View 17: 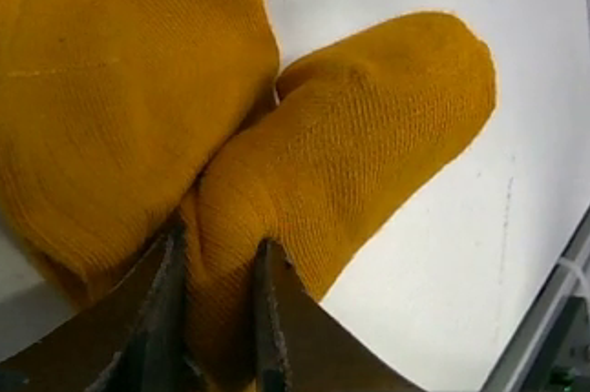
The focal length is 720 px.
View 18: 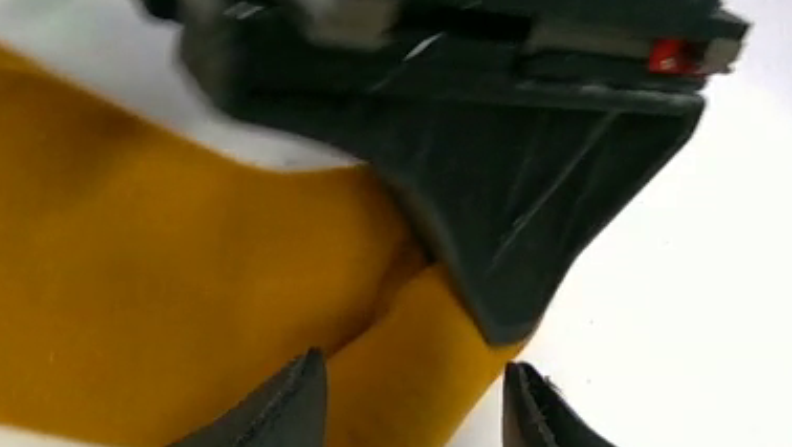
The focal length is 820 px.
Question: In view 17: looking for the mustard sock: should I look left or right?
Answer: right

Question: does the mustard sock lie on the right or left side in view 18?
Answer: left

